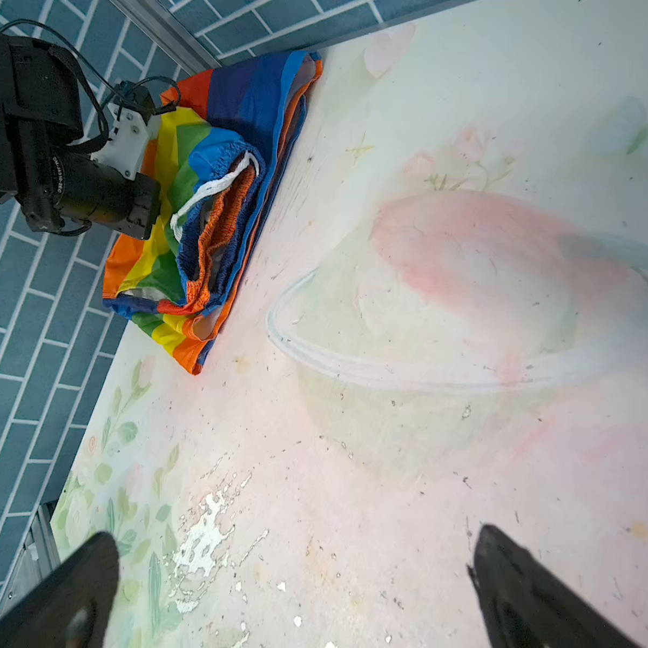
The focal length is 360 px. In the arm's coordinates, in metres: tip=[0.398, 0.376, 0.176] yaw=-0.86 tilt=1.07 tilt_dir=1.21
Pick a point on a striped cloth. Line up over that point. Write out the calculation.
Striped cloth: pixel (217, 156)
Where the gripper would land: (470, 522)
Offset right in the picture ≈ -0.166 m
Offset up in the picture ≈ 0.322 m
Picture right, in the arm's axes = (cos(yaw), sin(yaw)) = (cos(-0.86), sin(-0.86)) = (0.652, -0.758)
Picture up, in the arm's axes = (-sin(yaw), cos(yaw)) = (0.758, 0.652)
Move = offset right × picture right + offset up × picture up = -0.166 × (0.652, -0.758) + 0.322 × (0.758, 0.652) = (0.136, 0.336) m
New position = tip + move = (0.398, 0.376) + (0.136, 0.336) = (0.534, 0.712) m
Distance to move = √(0.136² + 0.336²) = 0.362 m
Lined up before moving (within 0.02 m)? 0.362 ≥ 0.02, so no
